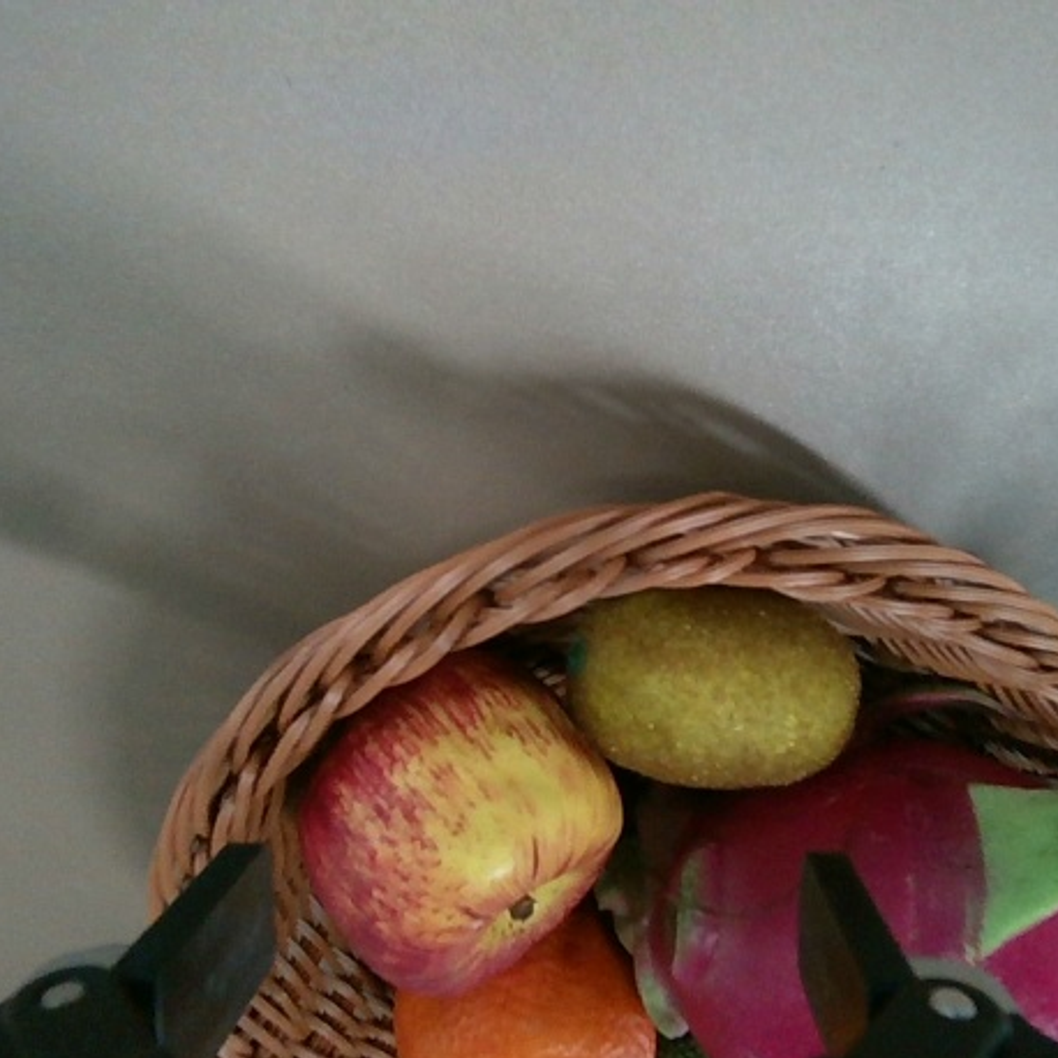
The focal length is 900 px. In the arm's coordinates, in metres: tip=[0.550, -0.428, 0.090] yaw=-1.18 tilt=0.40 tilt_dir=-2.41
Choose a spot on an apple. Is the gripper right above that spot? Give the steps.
Apple: pixel (463, 823)
Spot straight below the gripper: (529, 835)
Gap right in the image: about -0.012 m
Gap up in the image: about 0.004 m
Image right, in the arm's axes = (cos(yaw), sin(yaw)) = (cos(-1.18), sin(-1.18)) = (0.381, -0.925)
Image up, in the arm's axes = (-sin(yaw), cos(yaw)) = (0.925, 0.381)
Move = gap right * image right + gap up * image up = -0.012 * (0.381, -0.925) + 0.004 * (0.925, 0.381) = (-0.001, 0.013) m
Goal = tip + move = (0.550, -0.428) + (-0.001, 0.013) = (0.549, -0.415) m
Distance to move = sqrt((-0.001)^2 + 0.013^2) = 0.013 m
Lined up (within 0.02 m)? 0.013 < 0.02, so yes
